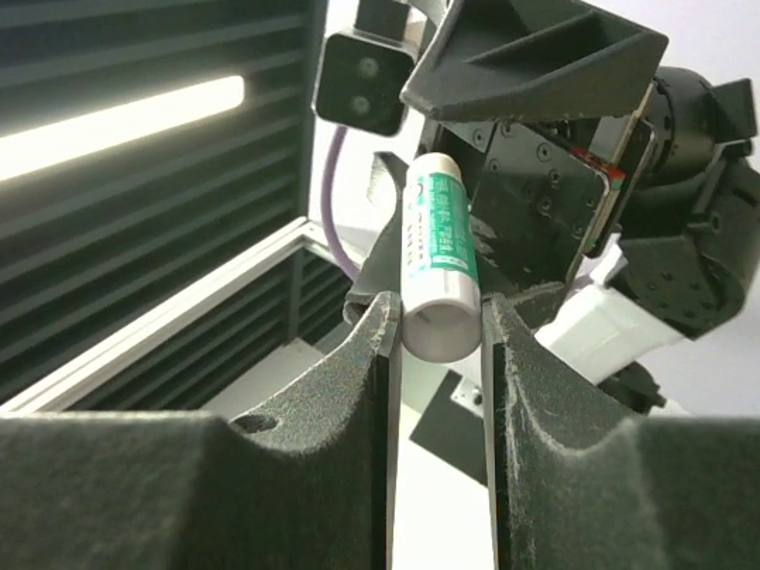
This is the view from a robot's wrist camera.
How far should the jaws open to grab the glue stick located at [440, 284]?
1.8cm.
